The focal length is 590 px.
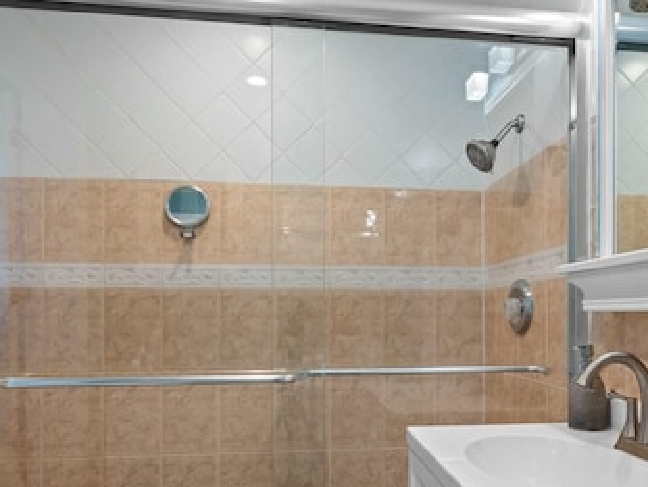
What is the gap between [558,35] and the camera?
1.56 metres

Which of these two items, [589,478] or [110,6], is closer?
[589,478]

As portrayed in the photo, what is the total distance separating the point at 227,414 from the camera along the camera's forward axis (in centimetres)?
163

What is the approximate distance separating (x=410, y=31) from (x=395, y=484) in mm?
1243

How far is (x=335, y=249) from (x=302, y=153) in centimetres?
28

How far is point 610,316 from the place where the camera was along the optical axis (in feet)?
4.36

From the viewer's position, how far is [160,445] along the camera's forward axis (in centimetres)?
164

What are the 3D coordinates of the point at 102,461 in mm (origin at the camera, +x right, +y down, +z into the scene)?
(-599, 598, 1621)

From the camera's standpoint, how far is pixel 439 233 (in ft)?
5.40

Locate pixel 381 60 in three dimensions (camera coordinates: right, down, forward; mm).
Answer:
(164, -487, 1657)

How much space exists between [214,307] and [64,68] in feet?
2.33

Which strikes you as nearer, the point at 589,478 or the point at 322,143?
the point at 589,478

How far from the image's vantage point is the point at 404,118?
5.49ft

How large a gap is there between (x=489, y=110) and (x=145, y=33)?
0.93 metres

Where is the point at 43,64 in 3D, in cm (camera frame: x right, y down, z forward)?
(-69, -44, 162)

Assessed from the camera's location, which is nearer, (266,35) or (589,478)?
(589,478)

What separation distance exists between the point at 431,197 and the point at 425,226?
0.08 meters

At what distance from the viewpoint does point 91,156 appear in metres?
1.64

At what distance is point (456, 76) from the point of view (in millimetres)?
1670

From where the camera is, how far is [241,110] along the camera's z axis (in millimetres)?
1706

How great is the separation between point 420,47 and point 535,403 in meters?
1.03
